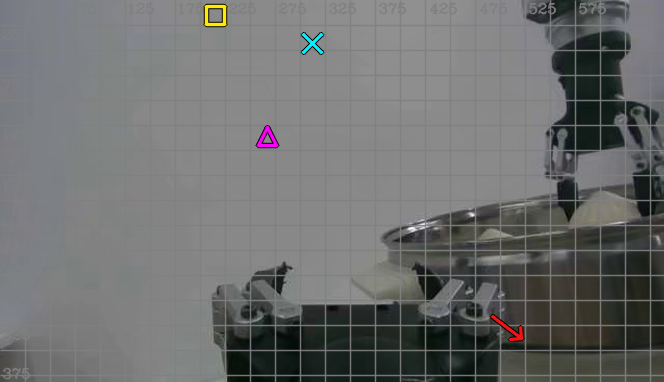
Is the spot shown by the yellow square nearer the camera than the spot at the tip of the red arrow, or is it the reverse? Of the spot shown by the yellow square and the spot at the tip of the red arrow, the camera is closer to the spot at the tip of the red arrow.
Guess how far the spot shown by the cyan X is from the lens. From the lens, the spot shown by the cyan X is about 650 mm away.
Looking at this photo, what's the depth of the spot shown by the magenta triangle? The spot shown by the magenta triangle has a depth from the camera of 632 mm.
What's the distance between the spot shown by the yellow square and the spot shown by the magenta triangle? The direct distance between the spot shown by the yellow square and the spot shown by the magenta triangle works out to 237 mm.
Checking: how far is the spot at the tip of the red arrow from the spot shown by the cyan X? The 3D distance between the spot at the tip of the red arrow and the spot shown by the cyan X comes to 600 mm.
